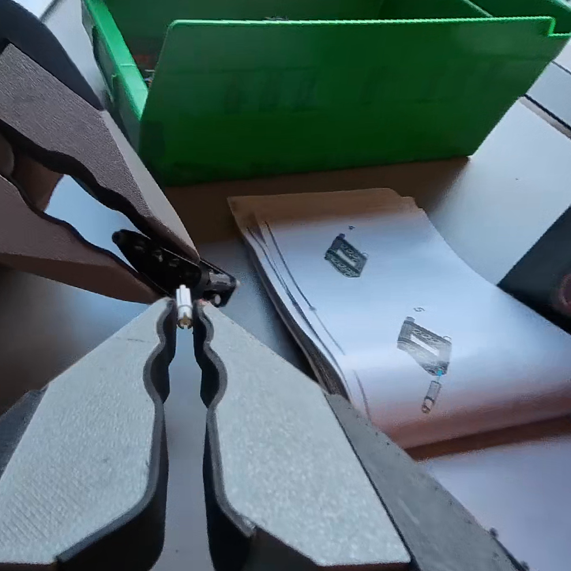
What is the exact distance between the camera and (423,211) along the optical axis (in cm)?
36.5

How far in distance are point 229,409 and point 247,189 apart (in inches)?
10.50

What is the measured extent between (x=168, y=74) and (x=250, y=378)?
0.699 feet

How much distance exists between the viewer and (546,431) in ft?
0.822

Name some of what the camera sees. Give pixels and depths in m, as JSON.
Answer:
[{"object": "green bin", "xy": [320, 96], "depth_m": 0.316}, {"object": "open instruction booklet", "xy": [404, 323], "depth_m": 0.250}, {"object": "small white pin", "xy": [183, 304], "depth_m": 0.137}]

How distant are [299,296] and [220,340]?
0.148 m

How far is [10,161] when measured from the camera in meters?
0.186

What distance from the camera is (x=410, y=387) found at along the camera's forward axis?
0.685ft

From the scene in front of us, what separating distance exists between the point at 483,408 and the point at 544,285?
99 mm

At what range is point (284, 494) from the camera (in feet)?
0.236

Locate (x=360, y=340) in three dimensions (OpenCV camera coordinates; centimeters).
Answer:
(3.2, 2.8, 22.8)

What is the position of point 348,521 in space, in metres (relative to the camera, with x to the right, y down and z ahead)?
(0.009, 0.036, 0.070)

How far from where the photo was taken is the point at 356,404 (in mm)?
200

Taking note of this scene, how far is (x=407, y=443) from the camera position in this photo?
21.3 cm

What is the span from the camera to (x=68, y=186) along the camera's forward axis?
296 mm
